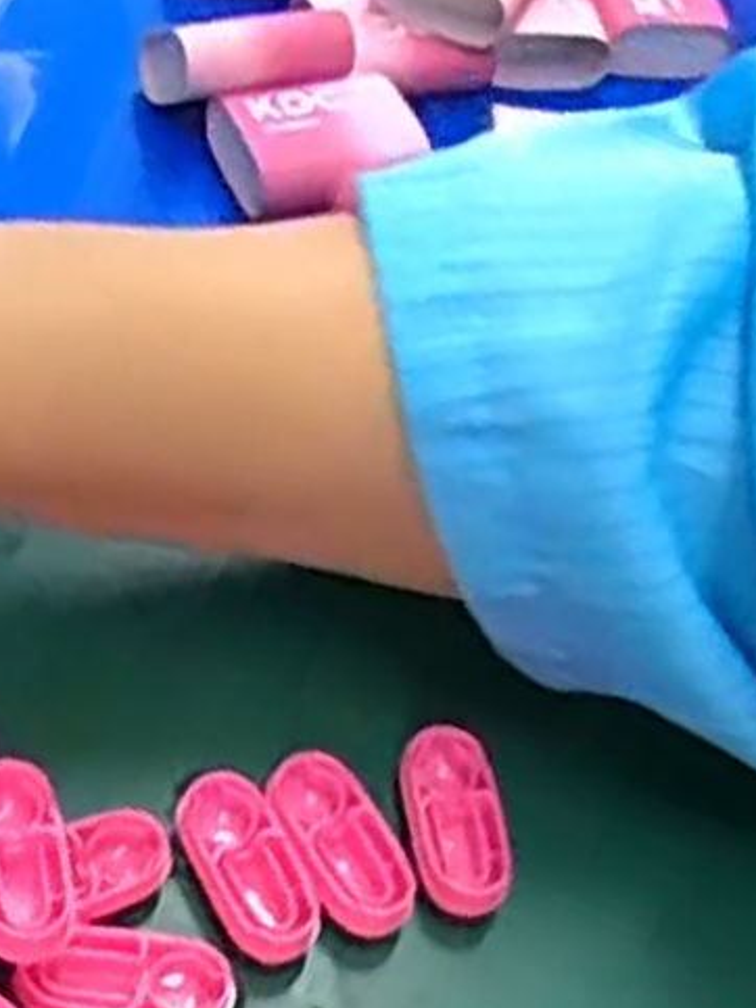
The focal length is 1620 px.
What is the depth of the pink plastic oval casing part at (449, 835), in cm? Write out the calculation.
Edge pixels: (430, 725), (477, 923)
Physical size ≈ 3.5 cm
Apparent size = √((477 - 430)² + (923 - 725)²) = 204 px
Depth = focal length · physical size / apparent size = 1620 · 3.5 / 204 = 27.8 cm
